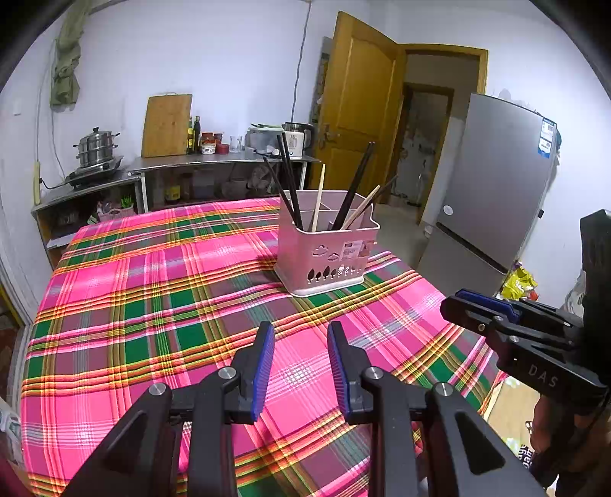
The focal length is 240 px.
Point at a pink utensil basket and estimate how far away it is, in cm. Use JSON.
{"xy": [323, 261], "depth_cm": 35.0}
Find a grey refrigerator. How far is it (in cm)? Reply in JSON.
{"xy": [491, 207], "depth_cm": 81.2}
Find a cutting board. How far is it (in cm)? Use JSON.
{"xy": [166, 121], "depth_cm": 113.2}
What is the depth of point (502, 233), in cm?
78.8
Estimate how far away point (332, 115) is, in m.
1.410
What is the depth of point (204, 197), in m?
1.516
